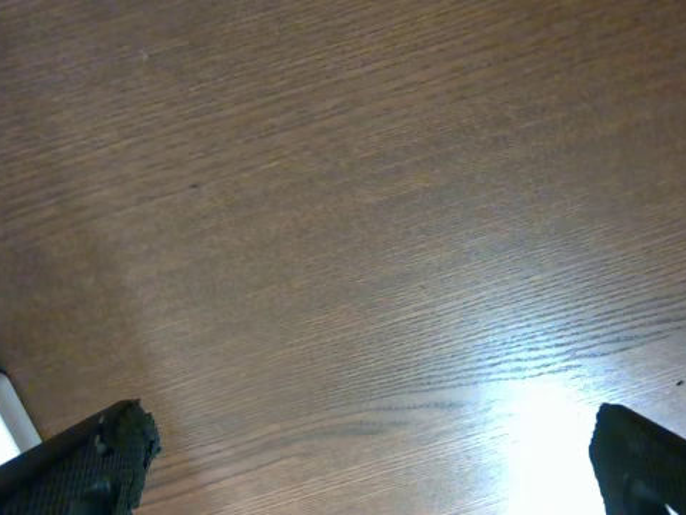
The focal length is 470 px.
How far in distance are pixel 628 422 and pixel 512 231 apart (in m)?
0.186

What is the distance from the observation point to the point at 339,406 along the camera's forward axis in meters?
0.277

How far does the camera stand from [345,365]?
0.271 metres

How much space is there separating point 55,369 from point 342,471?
177mm

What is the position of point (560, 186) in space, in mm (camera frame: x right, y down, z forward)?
(121, -39, 251)

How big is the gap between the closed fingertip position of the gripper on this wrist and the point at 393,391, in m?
0.188

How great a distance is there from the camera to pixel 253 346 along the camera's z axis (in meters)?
0.268

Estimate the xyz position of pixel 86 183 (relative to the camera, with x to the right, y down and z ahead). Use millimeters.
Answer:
(-133, -38, 246)

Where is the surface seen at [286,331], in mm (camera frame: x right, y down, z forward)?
(-32, 42, 266)

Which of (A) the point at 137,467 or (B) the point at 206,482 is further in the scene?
(B) the point at 206,482

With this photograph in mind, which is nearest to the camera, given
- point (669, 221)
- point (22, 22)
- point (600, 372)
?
point (22, 22)

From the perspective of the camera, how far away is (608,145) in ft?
0.808

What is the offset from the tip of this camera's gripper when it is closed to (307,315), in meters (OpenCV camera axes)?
(-0.024, -0.002, 0.169)

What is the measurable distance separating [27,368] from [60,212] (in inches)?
3.64

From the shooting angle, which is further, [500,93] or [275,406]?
[275,406]

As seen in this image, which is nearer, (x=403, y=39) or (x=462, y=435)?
(x=403, y=39)

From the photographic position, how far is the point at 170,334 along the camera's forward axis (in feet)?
0.870

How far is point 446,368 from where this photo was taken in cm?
27.3

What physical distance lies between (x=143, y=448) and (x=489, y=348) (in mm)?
217

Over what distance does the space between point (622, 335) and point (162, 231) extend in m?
0.273

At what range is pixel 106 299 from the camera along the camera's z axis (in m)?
0.260

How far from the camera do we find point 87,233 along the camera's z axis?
0.252 metres

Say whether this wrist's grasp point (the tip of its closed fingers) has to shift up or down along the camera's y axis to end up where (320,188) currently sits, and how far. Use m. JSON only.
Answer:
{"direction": "up", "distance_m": 0.071}

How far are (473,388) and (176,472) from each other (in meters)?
0.187

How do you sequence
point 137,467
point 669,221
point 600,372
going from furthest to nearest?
point 600,372
point 669,221
point 137,467

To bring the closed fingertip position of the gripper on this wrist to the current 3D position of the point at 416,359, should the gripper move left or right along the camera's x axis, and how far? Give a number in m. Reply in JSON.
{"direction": "right", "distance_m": 0.039}

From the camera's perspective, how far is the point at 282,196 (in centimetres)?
24.9
